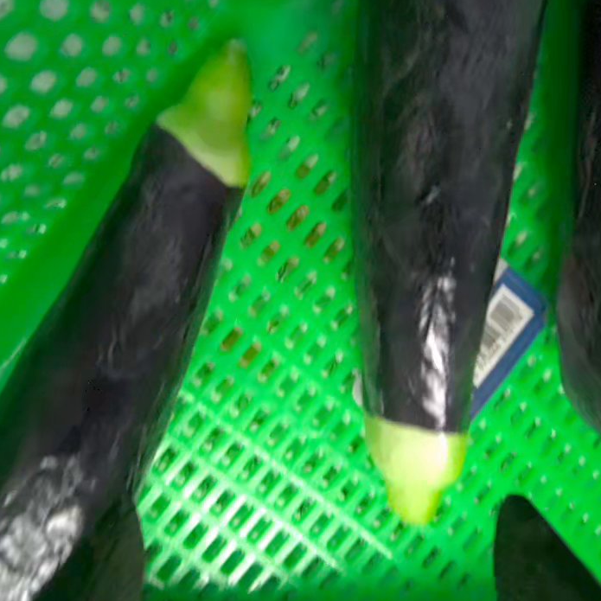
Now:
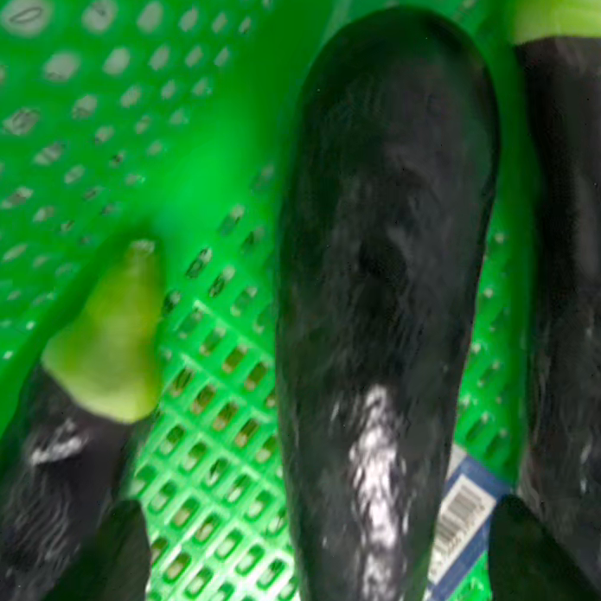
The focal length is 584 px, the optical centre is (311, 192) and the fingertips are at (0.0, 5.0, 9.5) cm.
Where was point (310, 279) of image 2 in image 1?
[399, 35]
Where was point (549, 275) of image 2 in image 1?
[595, 63]
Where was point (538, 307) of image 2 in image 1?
[583, 101]
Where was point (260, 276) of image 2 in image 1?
[333, 87]
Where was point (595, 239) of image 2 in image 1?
out of view
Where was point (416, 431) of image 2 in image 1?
[484, 175]
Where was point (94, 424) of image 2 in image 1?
[202, 177]
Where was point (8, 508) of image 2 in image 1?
[129, 238]
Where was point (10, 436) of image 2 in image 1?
[131, 182]
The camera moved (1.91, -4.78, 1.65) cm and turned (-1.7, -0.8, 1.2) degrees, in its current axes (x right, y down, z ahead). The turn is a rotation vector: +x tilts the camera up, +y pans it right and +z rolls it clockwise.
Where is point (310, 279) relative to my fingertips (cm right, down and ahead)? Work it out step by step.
In image 1: (399, 35)
Lens distortion: small
Corrected for the turn = (399, 35) rotated by (1.7, 0.8, -1.2) degrees = (405, 14)
Parallax in y = 14 - 279 = -265 px
Pixels from centre = 14 - 192 = -178 px
Depth = (focal length * move down - pixels from centre * move ahead) / parallax = (584 * (-4.78) - (-178) * 1.65) / (-265) = (-2791.52 - (-293.7)) / (-265) = -2497.82 / (-265) = 9.4 cm
Right of the camera = (x - centre x) * depth / focal length = (310 - 311) * 9.4 / 584 = 0.0 cm
Down from the camera = (y - centre y) * depth / focal length = (279 - 192) * 9.4 / 584 = 1.4 cm
Offset = (right, down, depth) - fingertips = (0.0, 1.4, 9.4) - (0.0, 5.0, 9.5) = (0.0, -3.6, -0.1) cm
Would closing now pinch that exact spot? no
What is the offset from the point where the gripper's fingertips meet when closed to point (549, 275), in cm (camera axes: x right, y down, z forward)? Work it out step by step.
In image 1: (595, 63)
Lens distortion: small
Corrected for the turn = (595, 63) rotated by (1.7, 0.8, -1.2) degrees = (604, 38)
Parallax in y = 38 - 275 = -237 px
Pixels from centre = 38 - 192 = -154 px
Depth = (focal length * move down - pixels from centre * move ahead) / parallax = (584 * (-4.78) - (-154) * 1.65) / (-237) = (-2791.52 - (-254.1)) / (-237) = -2537.42 / (-237) = 10.7 cm
Right of the camera = (x - centre x) * depth / focal length = (549 - 311) * 10.7 / 584 = 4.4 cm
Down from the camera = (y - centre y) * depth / focal length = (275 - 192) * 10.7 / 584 = 1.5 cm
Offset = (right, down, depth) - fingertips = (4.4, 1.5, 10.7) - (0.0, 5.0, 9.5) = (4.4, -3.5, 1.2) cm
Would closing now pinch that exact spot? no
